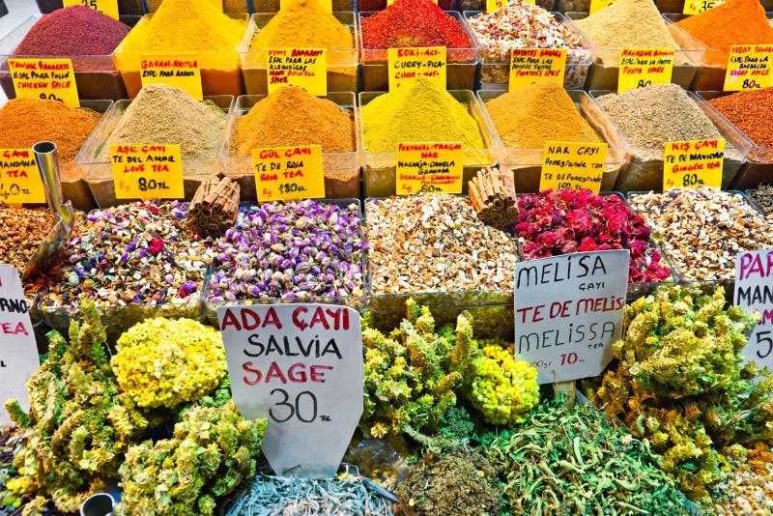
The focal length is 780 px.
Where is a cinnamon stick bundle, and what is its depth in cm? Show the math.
Location: (495, 198)
Edge pixels: (483, 169), (510, 233)
Span in the image = √((510 − 483)² + (233 − 169)²) = 69 px
True span ≈ 12.0 cm
Distance from the camera = focal length × true span / span in the image = 780 × 12.0 / 69 = 135.7 cm
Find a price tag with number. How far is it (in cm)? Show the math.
Location: (297, 381)
Edge pixels: (273, 305), (328, 475)
Span in the image = √((328 − 273)² + (475 − 305)²) = 179 px
True span ≈ 23.4 cm
Distance from the camera = focal length × true span / span in the image = 780 × 23.4 / 179 = 102.0 cm
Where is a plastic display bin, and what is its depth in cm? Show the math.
Location: (335, 300)
Edge pixels: (204, 309), (366, 261)
Span in the image = √((366 − 204)² + (309 − 261)²) = 169 px
True span ≈ 26.3 cm
Distance from the camera = focal length × true span / span in the image = 780 × 26.3 / 169 = 121.4 cm
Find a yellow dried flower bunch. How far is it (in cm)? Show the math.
Location: (169, 361)
Edge pixels: (113, 368), (224, 355)
Span in the image = √((224 − 113)² + (368 − 355)²) = 112 px
True span ≈ 15.4 cm
Distance from the camera = focal length × true span / span in the image = 780 × 15.4 / 112 = 107.2 cm
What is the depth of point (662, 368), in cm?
105.4
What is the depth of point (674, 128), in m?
1.495
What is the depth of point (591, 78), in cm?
171.3
